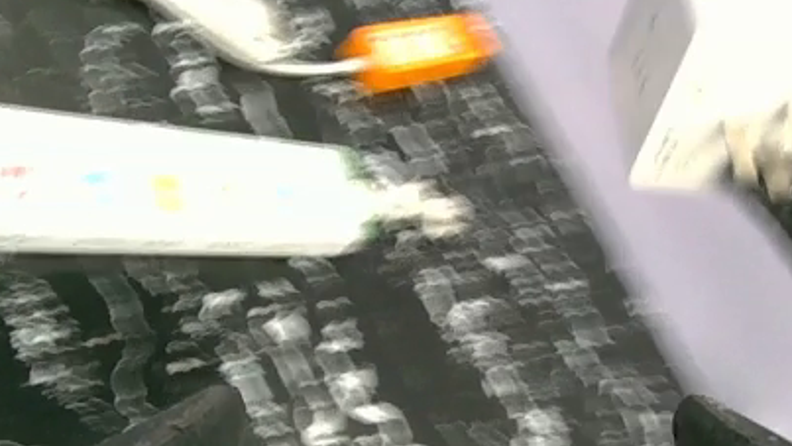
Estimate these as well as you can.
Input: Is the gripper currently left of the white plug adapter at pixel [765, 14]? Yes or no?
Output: Yes
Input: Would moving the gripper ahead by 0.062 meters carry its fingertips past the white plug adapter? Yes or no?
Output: No
